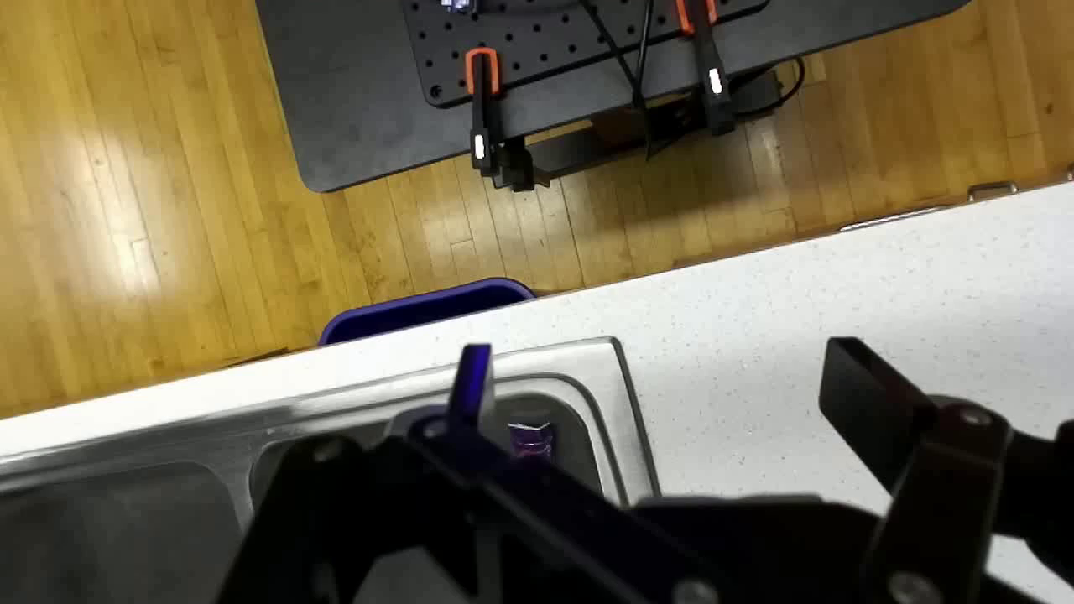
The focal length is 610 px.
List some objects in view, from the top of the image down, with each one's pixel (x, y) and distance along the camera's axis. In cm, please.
- black perforated metal plate: [532, 39], 53.4 cm
- black orange clamp: [706, 54], 48.9 cm
- black orange clamp: [508, 162], 58.9 cm
- blue plastic bin: [485, 294], 91.3 cm
- purple packet: [527, 440], 66.7 cm
- stainless steel sink: [159, 514], 80.6 cm

